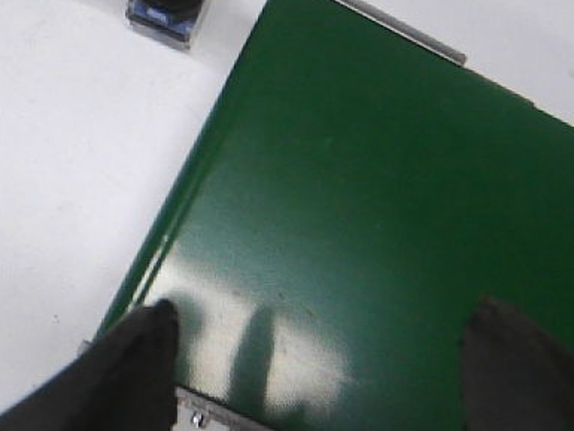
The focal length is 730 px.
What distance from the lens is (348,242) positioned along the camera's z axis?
262 millimetres

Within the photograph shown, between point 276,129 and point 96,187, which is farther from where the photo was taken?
point 96,187

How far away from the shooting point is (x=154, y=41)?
333 millimetres

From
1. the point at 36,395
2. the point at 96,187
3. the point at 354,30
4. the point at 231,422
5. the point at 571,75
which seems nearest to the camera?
the point at 36,395

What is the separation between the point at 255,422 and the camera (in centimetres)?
24.8

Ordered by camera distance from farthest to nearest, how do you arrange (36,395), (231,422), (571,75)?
(571,75) → (231,422) → (36,395)

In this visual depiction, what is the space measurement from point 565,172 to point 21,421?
0.241 metres

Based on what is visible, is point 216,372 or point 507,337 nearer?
point 507,337

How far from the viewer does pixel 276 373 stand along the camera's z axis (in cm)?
25.3

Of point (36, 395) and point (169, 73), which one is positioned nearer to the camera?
point (36, 395)

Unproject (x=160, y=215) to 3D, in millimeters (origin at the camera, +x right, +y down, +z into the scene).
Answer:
(-45, 0, 261)

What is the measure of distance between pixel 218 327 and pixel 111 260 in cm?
8.5

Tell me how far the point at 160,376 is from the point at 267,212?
0.146 m

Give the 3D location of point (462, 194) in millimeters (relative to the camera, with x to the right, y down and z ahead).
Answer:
(66, -8, 271)

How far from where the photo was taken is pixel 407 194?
0.880 ft

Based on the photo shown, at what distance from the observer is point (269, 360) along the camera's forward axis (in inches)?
9.95

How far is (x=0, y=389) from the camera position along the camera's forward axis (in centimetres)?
30.5

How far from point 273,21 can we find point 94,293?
13.6 centimetres

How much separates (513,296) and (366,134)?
8.1 cm

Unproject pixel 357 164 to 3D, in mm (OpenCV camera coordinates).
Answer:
(26, -19, 267)

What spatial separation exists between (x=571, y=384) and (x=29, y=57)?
0.290m

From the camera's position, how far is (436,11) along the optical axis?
1.163 ft

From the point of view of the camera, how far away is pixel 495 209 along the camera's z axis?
273mm
